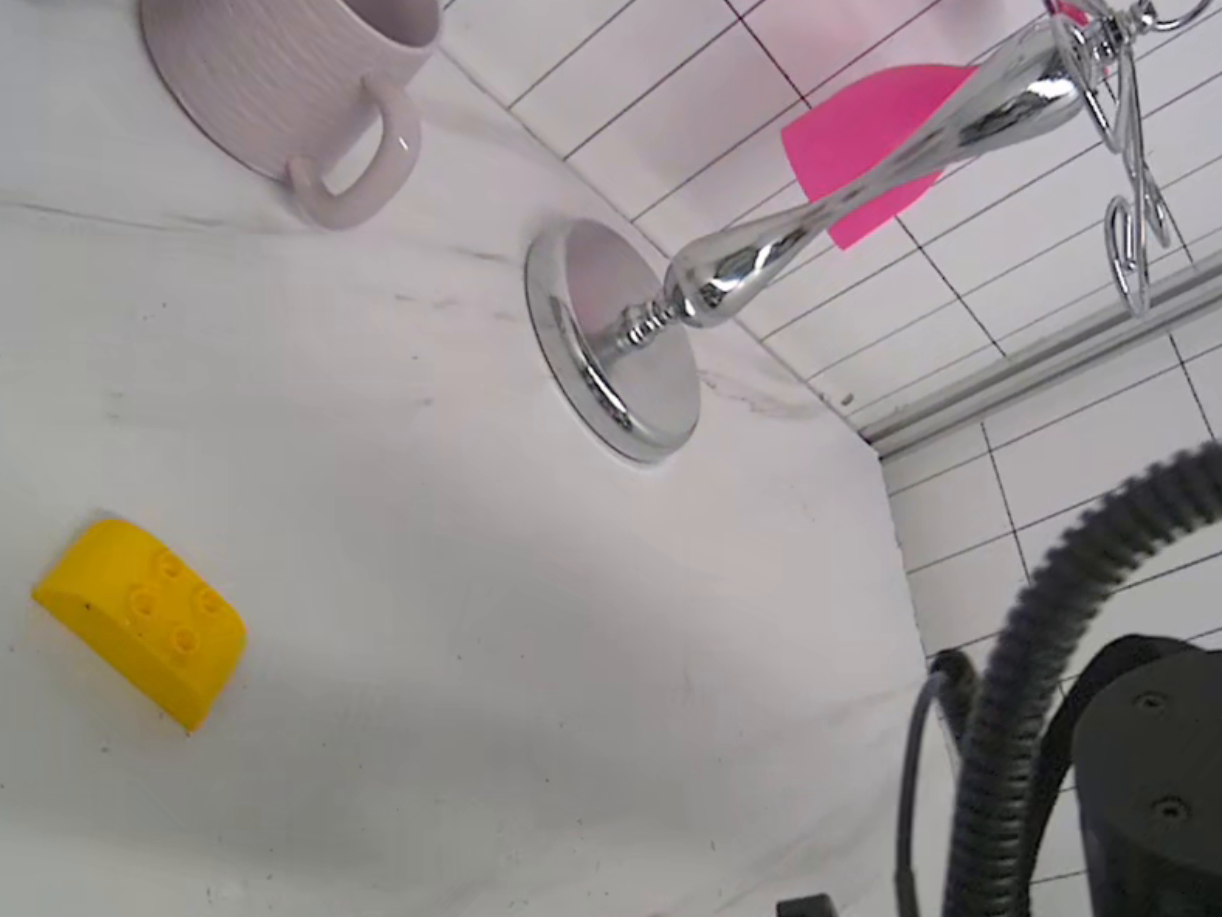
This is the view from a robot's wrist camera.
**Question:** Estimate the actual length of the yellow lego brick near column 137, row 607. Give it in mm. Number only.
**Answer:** 61

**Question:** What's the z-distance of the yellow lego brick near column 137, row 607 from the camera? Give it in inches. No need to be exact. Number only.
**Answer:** 12

